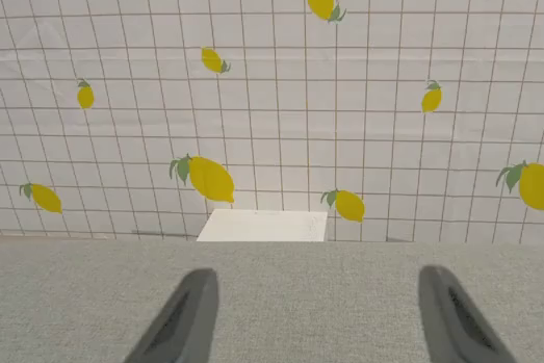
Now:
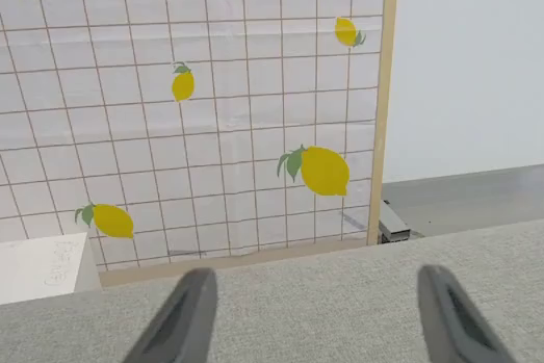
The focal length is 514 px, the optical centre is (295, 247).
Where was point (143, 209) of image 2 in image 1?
[374, 199]
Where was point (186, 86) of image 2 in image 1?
[434, 101]
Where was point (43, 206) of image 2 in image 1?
[300, 186]
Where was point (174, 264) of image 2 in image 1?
[389, 249]
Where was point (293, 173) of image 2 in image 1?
[511, 185]
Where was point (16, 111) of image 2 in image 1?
[299, 110]
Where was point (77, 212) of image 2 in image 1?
[324, 195]
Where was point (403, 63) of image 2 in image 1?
out of view
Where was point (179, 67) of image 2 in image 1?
[431, 84]
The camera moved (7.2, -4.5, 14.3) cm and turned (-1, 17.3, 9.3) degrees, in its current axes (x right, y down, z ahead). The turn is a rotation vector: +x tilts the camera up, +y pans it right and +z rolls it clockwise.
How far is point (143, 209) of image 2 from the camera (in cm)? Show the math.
In image 1: (374, 199)
Lens distortion: small
Without the rotation = (374, 199) rotated by (1, -17.3, -9.3) degrees = (209, 190)
Parallax in x = 209 - 143 = 66 px
Pixels from centre = 209 - 295 = -86 px
Depth = (focal length × move right - pixels from centre × move ahead) / parallax = (514 × 7.2 - (-86) × 14.3) / 66 = (3700.8 - (-1229.8)) / 66 = 4930.6 / 66 = 74.7 cm
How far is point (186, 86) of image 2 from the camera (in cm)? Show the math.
In image 1: (434, 101)
Lens distortion: small
Without the rotation = (434, 101) rotated by (1, -17.3, -9.3) degrees = (251, 88)
Parallax in x = 251 - 186 = 65 px
Pixels from centre = 251 - 295 = -44 px
Depth = (focal length × move right - pixels from centre × move ahead) / parallax = (514 × 7.2 - (-44) × 14.3) / 65 = (3700.8 - (-629.2)) / 65 = 4330 / 65 = 66.6 cm
